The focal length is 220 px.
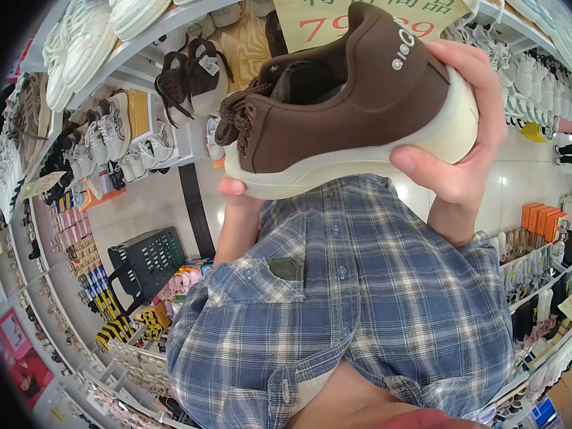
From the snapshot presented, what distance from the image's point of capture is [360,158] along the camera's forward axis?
135 mm

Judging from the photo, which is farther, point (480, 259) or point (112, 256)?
point (112, 256)

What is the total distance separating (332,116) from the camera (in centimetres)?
10.3

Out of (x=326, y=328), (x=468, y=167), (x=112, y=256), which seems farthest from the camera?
(x=112, y=256)

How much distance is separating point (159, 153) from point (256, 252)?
91.4cm

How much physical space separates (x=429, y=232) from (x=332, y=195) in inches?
6.27

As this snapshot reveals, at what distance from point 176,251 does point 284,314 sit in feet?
5.262

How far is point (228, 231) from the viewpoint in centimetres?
34.6

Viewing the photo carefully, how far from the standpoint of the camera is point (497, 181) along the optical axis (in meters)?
1.172

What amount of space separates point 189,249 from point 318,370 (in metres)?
1.800

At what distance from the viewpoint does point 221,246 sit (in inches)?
14.49

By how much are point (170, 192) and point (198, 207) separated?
11.89 inches

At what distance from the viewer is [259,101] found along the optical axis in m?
0.119

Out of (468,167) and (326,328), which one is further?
(326,328)

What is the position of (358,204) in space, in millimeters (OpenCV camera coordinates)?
(111, -15, 323)

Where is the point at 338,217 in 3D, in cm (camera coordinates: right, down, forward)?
(7.3, 0.4, 30.1)

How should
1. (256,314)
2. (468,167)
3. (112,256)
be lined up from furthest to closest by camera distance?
(112,256) > (256,314) > (468,167)

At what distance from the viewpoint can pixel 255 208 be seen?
1.073 ft

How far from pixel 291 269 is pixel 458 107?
204 millimetres

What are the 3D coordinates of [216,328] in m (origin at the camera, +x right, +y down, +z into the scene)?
(-0.079, 0.122, 0.207)

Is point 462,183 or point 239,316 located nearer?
point 462,183

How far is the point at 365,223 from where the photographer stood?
292 millimetres

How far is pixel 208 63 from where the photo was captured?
1.484 feet
